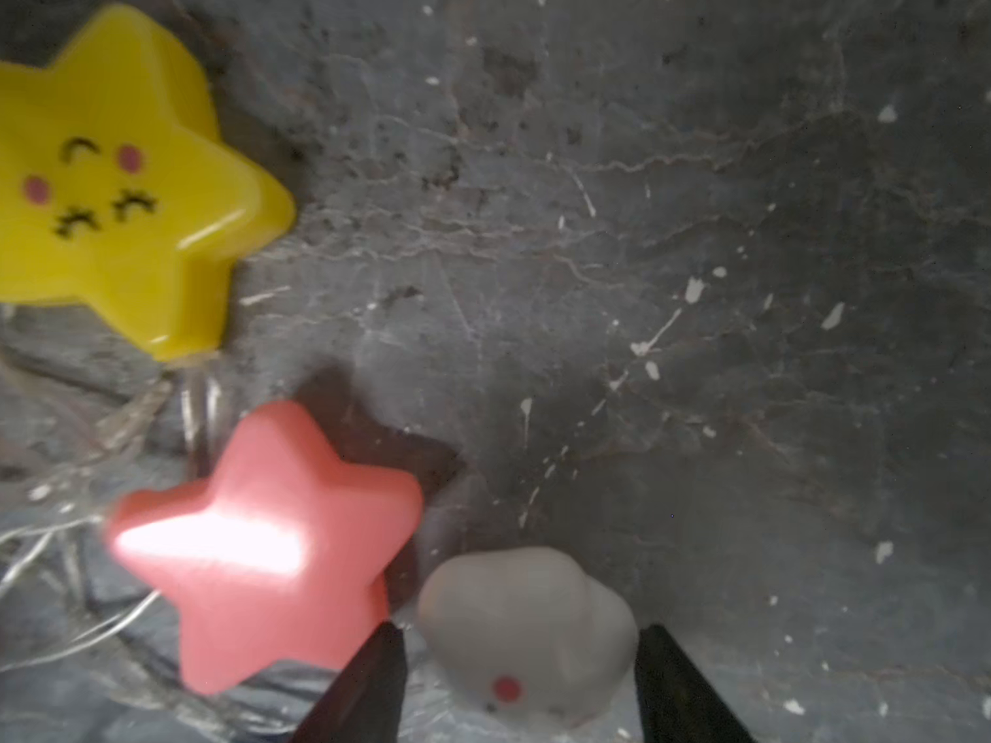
Turning the photo 90 degrees so its right edge becomes the bottom, would the yellow star lamp be below or above the gripper?

Above.

For the pink star to come early in a sideways sweep across the picture, which side should the sweep start on, right or left?

Left.

If the image is revealed gradually from the bottom up, which of the pink star or the yellow star lamp appears last?

The yellow star lamp.

Going straight to the pink star from the yellow star lamp, does the wrist move toward the image's right or left side?

Right.

